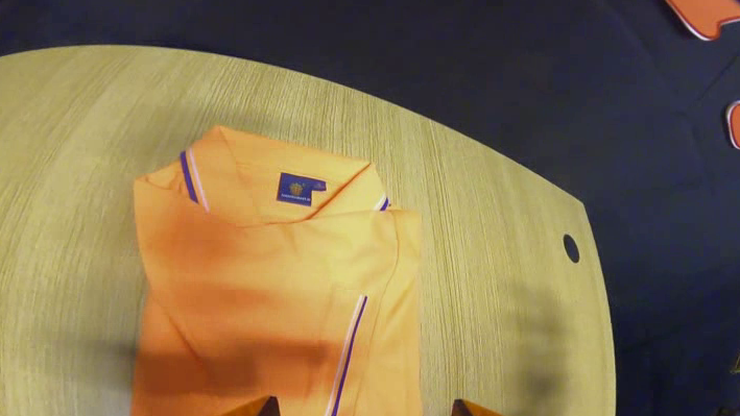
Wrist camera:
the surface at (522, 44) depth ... 29.3 centimetres.
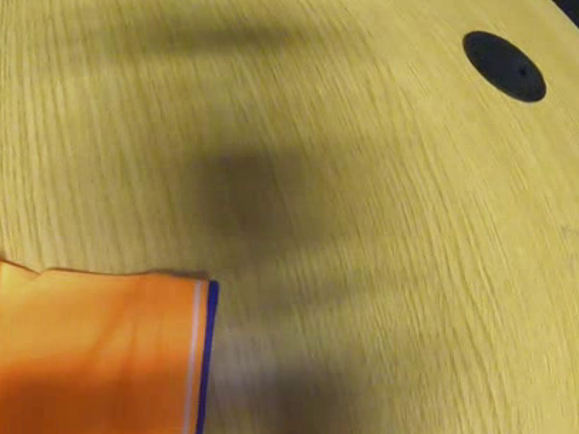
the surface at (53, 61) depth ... 17.1 centimetres.
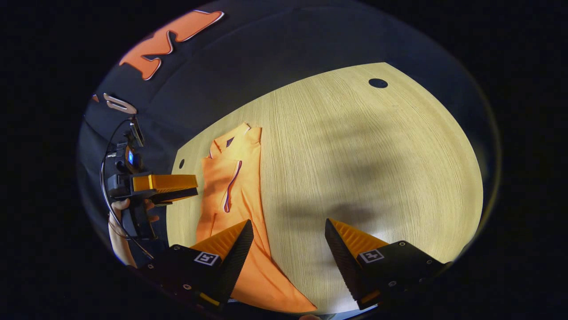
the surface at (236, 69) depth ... 31.5 centimetres.
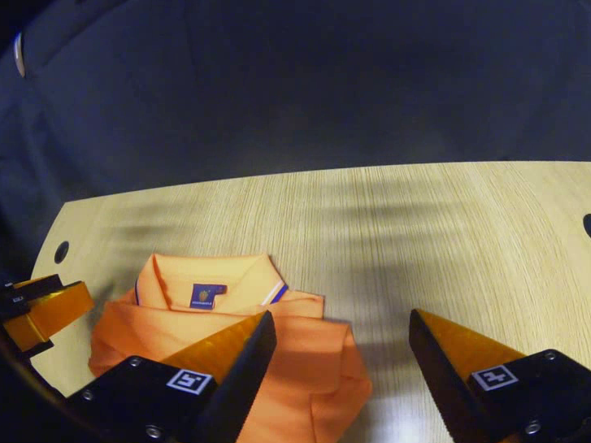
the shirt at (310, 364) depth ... 17.4 centimetres.
